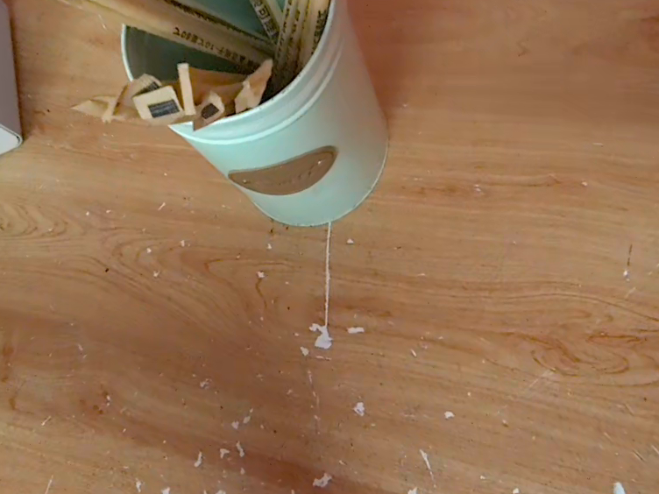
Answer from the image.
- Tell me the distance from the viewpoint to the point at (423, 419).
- Approximately 35.2 centimetres.
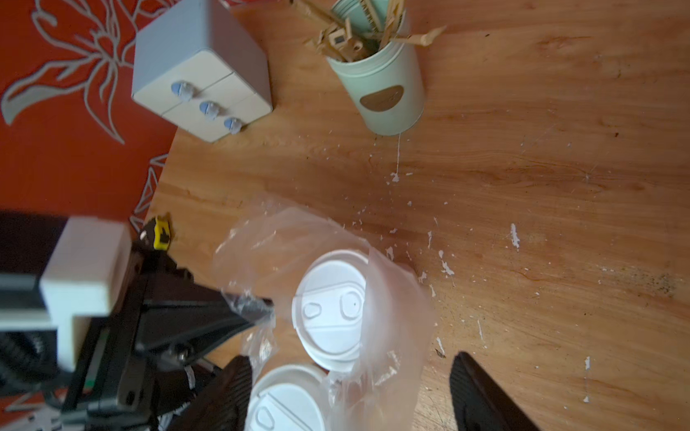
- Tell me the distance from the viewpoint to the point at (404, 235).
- Approximately 39.7 centimetres.
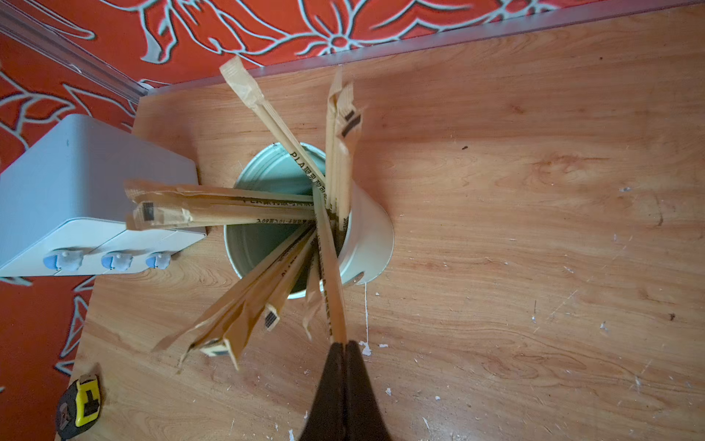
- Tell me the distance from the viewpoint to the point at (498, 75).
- Approximately 29.0 centimetres.
